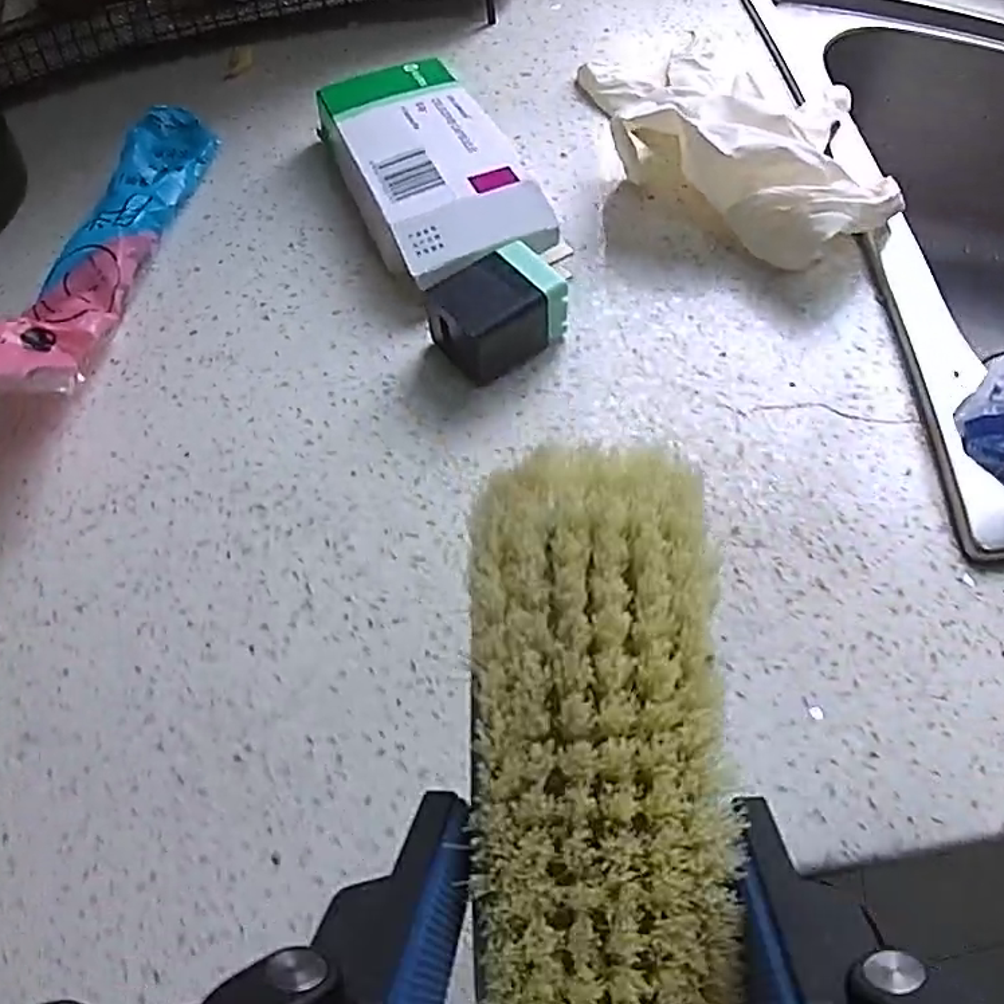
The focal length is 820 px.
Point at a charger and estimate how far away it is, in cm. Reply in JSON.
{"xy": [502, 318], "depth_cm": 24.6}
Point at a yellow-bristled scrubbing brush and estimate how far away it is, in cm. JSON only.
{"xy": [597, 718], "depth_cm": 10.4}
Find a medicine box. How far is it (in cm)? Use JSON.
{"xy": [440, 177], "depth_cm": 27.3}
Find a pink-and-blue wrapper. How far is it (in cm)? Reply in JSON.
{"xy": [91, 275], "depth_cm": 26.3}
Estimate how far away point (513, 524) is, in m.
0.113
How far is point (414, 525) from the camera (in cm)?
24.5
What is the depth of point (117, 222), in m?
0.267
